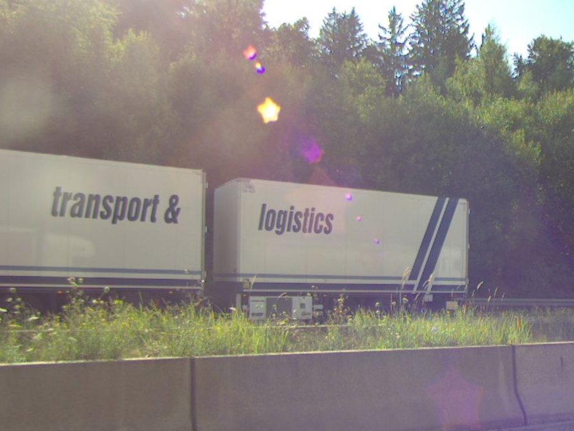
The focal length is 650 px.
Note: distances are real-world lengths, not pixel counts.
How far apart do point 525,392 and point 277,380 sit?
2.92 metres

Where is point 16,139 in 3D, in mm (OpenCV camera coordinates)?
(-9371, -2471, 25620)

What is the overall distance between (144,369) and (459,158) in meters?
27.8

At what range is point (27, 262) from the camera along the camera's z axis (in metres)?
16.0

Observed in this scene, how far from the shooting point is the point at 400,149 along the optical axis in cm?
3194

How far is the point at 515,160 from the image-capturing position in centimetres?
3334

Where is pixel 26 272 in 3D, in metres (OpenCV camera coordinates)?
(-5.81, 1.29, 16.08)

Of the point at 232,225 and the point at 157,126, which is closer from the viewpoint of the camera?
the point at 232,225

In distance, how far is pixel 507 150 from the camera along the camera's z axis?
107 ft

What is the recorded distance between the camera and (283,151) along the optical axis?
93.0 feet

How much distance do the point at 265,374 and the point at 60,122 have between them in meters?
23.0

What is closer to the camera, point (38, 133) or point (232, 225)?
point (232, 225)

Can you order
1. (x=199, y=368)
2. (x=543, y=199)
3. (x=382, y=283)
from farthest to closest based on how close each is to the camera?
(x=543, y=199), (x=382, y=283), (x=199, y=368)

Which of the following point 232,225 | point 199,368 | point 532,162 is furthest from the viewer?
point 532,162

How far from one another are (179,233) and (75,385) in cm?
1186

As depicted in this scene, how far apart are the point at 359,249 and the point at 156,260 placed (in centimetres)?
561

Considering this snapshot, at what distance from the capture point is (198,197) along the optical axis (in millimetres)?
17354

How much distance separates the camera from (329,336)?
6.91m

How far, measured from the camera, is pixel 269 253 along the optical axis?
65.2 ft

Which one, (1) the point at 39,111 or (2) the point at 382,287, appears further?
(1) the point at 39,111

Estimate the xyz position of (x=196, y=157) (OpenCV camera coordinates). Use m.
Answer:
(-3.50, -2.20, 27.79)

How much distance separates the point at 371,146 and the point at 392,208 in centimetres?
1407

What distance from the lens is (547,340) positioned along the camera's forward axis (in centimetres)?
706
